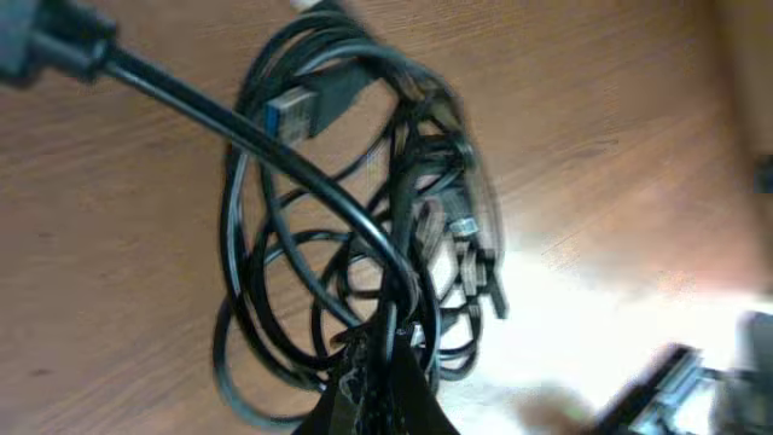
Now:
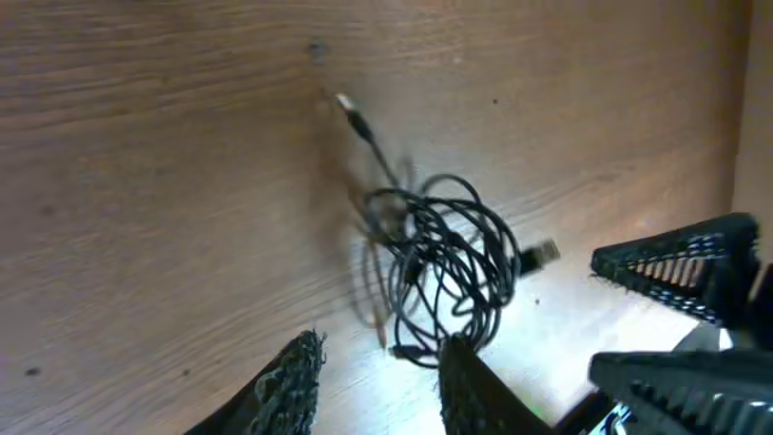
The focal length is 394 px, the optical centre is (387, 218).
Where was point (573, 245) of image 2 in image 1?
[565, 225]
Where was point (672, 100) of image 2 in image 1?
[644, 70]
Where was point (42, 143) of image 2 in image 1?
[41, 183]
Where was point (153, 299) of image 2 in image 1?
[141, 303]
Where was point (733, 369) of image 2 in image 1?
moved
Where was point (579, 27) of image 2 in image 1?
[513, 20]
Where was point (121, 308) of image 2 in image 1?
[114, 313]
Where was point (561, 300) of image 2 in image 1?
[565, 282]
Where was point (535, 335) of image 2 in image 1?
[544, 321]
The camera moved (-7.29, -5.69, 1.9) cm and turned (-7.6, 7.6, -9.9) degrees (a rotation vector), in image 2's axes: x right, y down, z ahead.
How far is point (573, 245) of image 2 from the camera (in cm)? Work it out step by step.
Match in image 1: (565, 225)
Lens distortion: small
With the camera's turn undone = (565, 225) rotated by (7.6, -7.6, 9.9) degrees = (506, 198)
Parallax in x = 506 - 573 = -67 px
Pixels from centre = 506 - 387 = 119 px
Depth = (focal length * move right - pixels from centre * move ahead) / parallax = (394 * (-7.29) - 119 * 1.9) / (-67) = (-2872.26 - 226.1) / (-67) = -3098.36 / (-67) = 46.2 cm
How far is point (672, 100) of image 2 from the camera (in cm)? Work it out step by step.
Match in image 1: (644, 70)
Lens distortion: small
With the camera's turn undone = (644, 70) rotated by (7.6, -7.6, 9.9) degrees = (610, 64)
Parallax in x = 610 - 672 = -62 px
Pixels from centre = 610 - 387 = 223 px
Depth = (focal length * move right - pixels from centre * move ahead) / parallax = (394 * (-7.29) - 223 * 1.9) / (-62) = (-2872.26 - 423.7) / (-62) = -3295.96 / (-62) = 53.2 cm
